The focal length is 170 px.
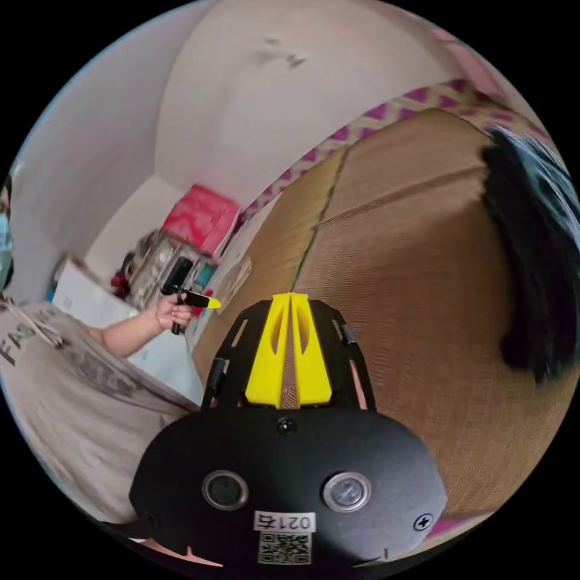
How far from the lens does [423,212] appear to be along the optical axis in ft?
1.255

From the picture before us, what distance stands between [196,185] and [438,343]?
3.697 meters

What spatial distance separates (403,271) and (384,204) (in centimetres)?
33.2

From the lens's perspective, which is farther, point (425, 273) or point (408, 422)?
point (425, 273)

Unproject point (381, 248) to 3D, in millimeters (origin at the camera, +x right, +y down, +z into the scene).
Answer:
(267, -140, 454)

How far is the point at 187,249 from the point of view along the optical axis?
8.815 ft

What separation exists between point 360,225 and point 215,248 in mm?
2646

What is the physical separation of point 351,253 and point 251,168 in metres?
2.259

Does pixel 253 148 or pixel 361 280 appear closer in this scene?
pixel 361 280

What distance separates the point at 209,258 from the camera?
9.084ft

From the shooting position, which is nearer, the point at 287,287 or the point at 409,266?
the point at 409,266

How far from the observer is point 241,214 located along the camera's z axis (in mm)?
2875

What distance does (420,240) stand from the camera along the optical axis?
361 mm

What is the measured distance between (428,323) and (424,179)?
0.546m

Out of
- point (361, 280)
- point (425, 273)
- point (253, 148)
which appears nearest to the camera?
point (425, 273)

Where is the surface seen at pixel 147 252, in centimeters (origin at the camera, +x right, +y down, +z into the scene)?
(-257.6, -77.5, 236.8)

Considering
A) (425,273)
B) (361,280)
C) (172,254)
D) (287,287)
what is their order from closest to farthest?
(425,273) < (361,280) < (287,287) < (172,254)

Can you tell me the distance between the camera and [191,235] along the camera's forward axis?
2.506m

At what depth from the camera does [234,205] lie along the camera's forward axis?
8.794 ft

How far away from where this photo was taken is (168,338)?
2142 mm

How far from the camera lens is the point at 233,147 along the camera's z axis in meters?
1.671

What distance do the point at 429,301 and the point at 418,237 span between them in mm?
194

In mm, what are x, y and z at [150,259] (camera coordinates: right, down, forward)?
(-2589, -670, 2462)
